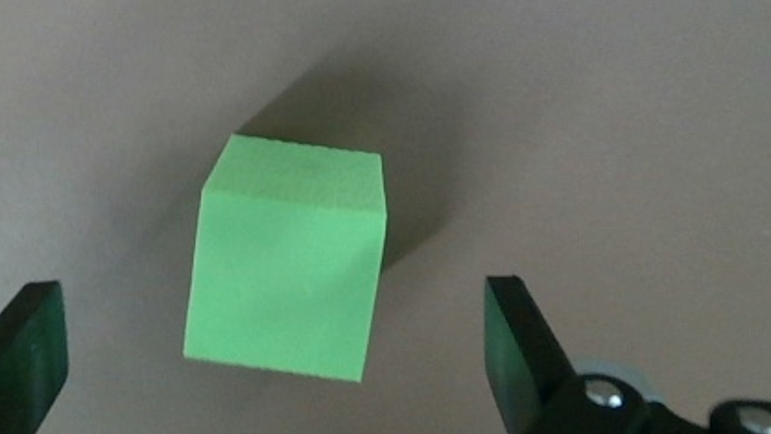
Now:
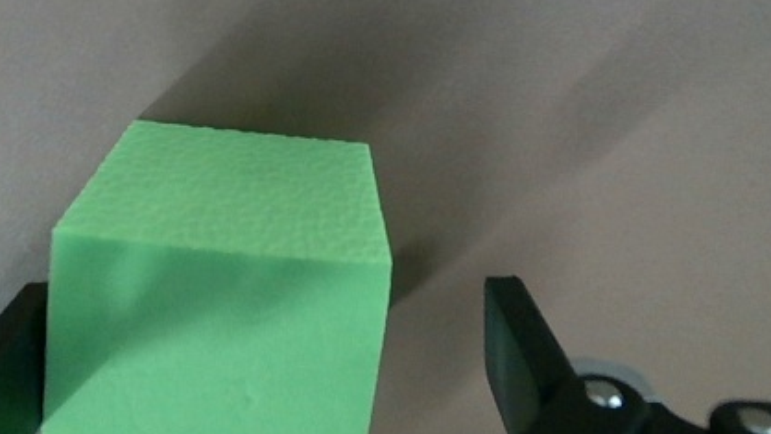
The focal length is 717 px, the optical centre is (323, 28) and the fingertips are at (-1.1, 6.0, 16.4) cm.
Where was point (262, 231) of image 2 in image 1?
[314, 197]
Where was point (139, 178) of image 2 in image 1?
[242, 167]
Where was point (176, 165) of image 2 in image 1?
[262, 161]
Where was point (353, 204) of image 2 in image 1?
[368, 187]
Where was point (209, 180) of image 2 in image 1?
[283, 170]
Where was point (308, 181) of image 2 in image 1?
[342, 174]
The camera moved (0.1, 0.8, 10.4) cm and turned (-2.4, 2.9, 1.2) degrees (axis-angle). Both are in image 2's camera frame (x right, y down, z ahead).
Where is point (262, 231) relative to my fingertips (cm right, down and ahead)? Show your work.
In image 1: (314, 197)
Lens distortion: small
Corrected for the turn = (314, 197) rotated by (2.4, -2.9, -1.2) degrees = (281, 166)
Parallax in y = 166 - 231 = -65 px
Pixels from centre = 166 - 28 = 138 px
Depth = (focal length * move down - pixels from centre * move ahead) / parallax = (717 * 0.8 - 138 * 10.4) / (-65) = (573.6 - 1435.2) / (-65) = -861.6 / (-65) = 13.3 cm
Right of the camera = (x - centre x) * depth / focal length = (262 - 323) * 13.3 / 717 = -1.1 cm
Down from the camera = (y - centre y) * depth / focal length = (231 - 28) * 13.3 / 717 = 3.8 cm
Offset = (right, down, depth) - fingertips = (-1.1, 3.8, 13.3) - (-1.1, 6.0, 16.4) = (0.0, -2.2, -3.1) cm
Is that point where the fingertips would close? no
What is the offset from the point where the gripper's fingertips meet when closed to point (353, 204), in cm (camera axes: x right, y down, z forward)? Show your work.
In image 1: (368, 187)
Lens distortion: small
Corrected for the turn = (368, 187) rotated by (2.4, -2.9, -1.2) degrees = (334, 155)
Parallax in y = 155 - 204 = -49 px
Pixels from centre = 155 - 28 = 127 px
Depth = (focal length * move down - pixels from centre * move ahead) / parallax = (717 * 0.8 - 127 * 10.4) / (-49) = (573.6 - 1320.8) / (-49) = -747.2 / (-49) = 15.2 cm
Right of the camera = (x - centre x) * depth / focal length = (353 - 323) * 15.2 / 717 = 0.6 cm
Down from the camera = (y - centre y) * depth / focal length = (204 - 28) * 15.2 / 717 = 3.7 cm
Offset = (right, down, depth) - fingertips = (0.6, 3.7, 15.2) - (-1.1, 6.0, 16.4) = (1.7, -2.3, -1.2) cm
Is that point where the fingertips would close? no
